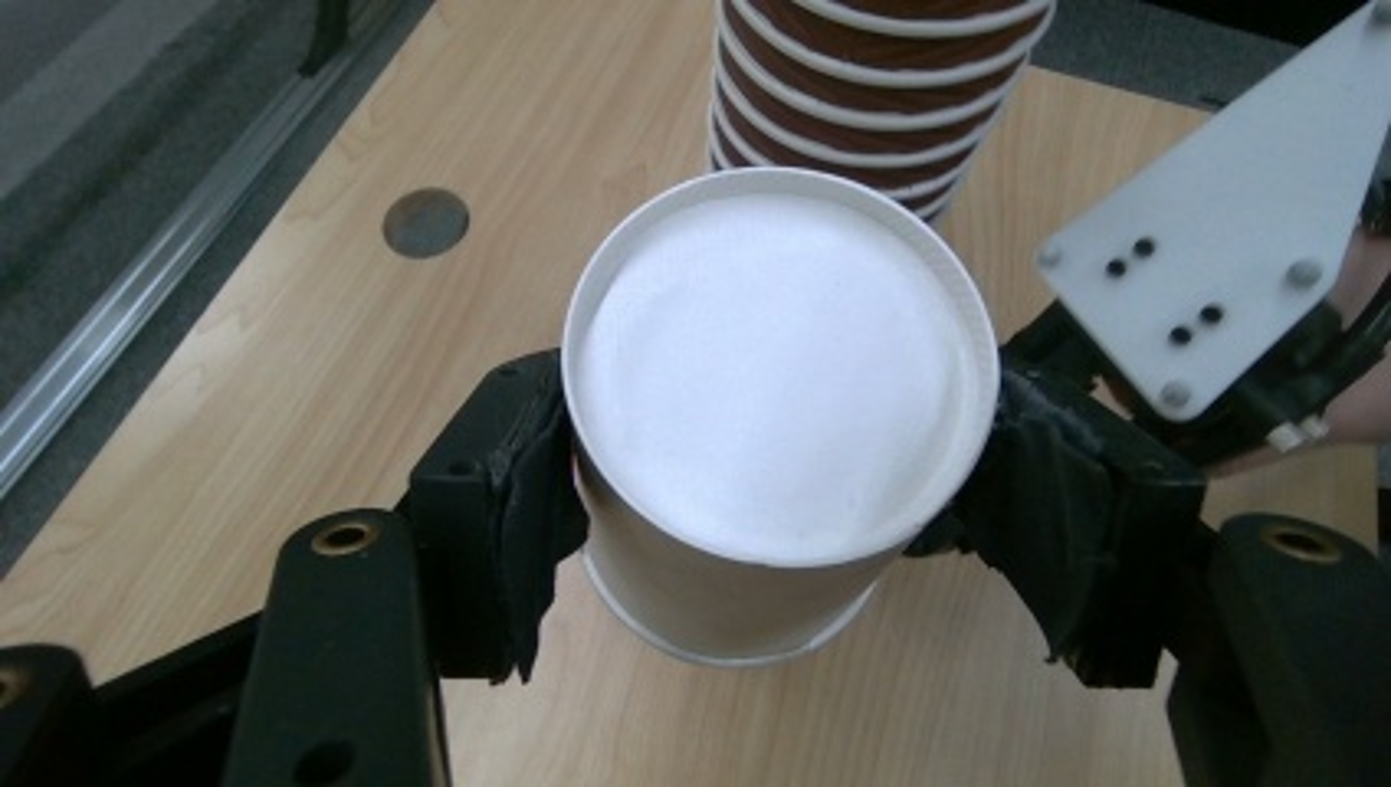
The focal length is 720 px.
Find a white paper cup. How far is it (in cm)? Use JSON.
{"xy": [772, 408], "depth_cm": 8.8}
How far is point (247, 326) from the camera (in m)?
0.379
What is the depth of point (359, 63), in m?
1.237
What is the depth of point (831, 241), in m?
0.096
